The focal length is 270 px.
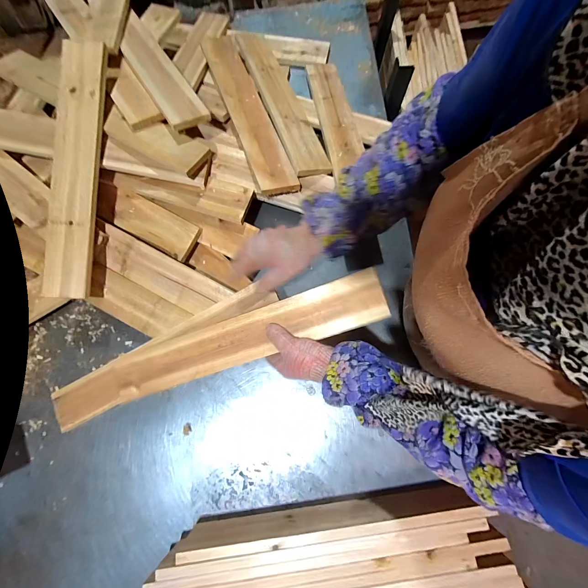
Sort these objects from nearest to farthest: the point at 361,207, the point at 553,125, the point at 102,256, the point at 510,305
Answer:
the point at 553,125 → the point at 510,305 → the point at 361,207 → the point at 102,256

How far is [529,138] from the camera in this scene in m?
0.178

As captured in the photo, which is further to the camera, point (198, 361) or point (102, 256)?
point (102, 256)

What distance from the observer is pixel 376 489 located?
48.6 cm

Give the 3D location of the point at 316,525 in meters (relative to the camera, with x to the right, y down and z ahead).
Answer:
(0.035, 0.358, 0.419)

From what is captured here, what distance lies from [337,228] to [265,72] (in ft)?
1.806

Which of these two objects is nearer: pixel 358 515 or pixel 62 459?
pixel 358 515

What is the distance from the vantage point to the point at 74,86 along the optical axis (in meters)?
0.514

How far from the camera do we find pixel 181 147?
0.536 metres

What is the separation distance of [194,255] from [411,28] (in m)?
1.701

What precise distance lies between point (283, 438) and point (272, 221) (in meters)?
0.467

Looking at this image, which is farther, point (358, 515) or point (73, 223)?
point (73, 223)

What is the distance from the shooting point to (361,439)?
0.509m

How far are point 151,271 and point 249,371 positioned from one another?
28.0 cm

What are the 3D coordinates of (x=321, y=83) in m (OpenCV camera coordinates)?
(0.068, -0.527, 0.678)

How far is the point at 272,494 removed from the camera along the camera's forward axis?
0.485 metres

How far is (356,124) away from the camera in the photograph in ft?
2.050

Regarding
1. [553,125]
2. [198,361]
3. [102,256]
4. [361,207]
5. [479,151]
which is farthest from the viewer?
[102,256]

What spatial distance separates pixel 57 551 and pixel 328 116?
988mm

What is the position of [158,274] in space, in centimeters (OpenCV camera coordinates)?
(-27.0, -3.9, 53.8)

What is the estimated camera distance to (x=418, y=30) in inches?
32.18

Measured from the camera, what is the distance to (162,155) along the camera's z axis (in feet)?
1.706

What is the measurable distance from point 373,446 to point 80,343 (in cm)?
61.9
